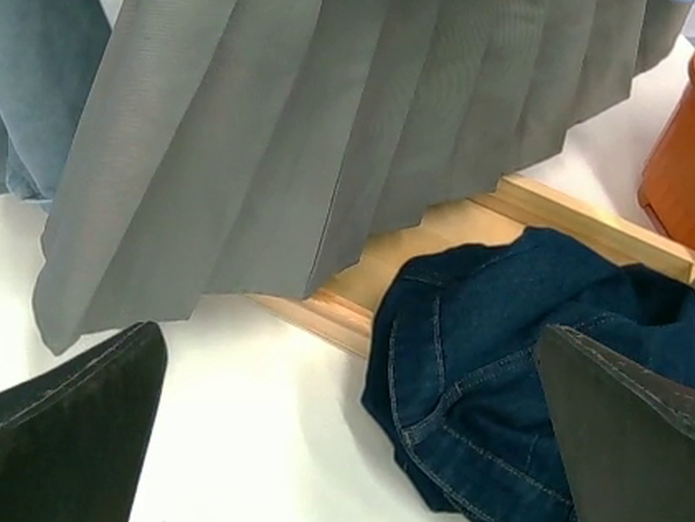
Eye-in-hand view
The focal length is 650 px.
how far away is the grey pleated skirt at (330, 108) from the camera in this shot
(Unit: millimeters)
375mm
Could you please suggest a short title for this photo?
Clothes and a Wooden Tray
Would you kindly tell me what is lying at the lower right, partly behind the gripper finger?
It is a piece of dark blue denim clothing with visible stitching.
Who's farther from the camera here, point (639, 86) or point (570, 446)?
point (639, 86)
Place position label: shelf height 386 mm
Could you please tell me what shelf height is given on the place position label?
The shelf height given on the label is 386 mm.
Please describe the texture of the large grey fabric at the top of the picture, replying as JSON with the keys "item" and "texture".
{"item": "grey fabric", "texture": "pleated"}
